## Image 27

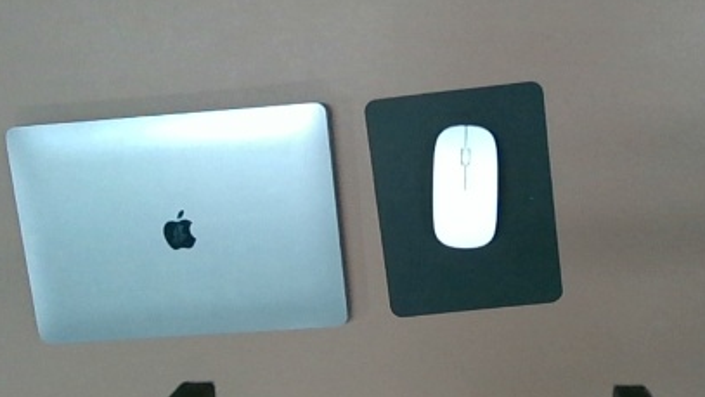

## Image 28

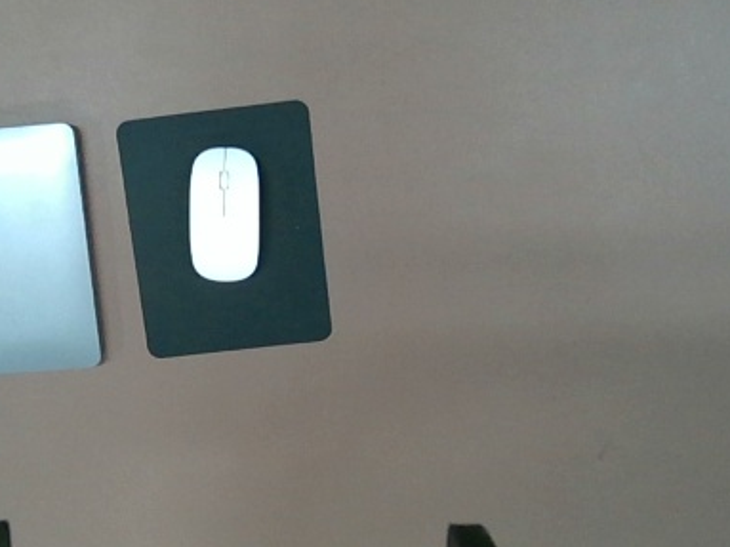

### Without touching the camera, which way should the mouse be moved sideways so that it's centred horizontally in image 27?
left

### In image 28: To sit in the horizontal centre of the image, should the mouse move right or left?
right

